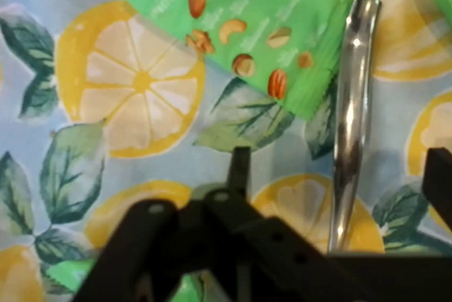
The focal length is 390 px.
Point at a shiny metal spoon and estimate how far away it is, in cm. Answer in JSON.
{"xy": [353, 102], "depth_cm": 18.3}
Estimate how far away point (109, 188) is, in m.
0.200
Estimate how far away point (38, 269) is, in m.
0.208
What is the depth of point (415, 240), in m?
0.194
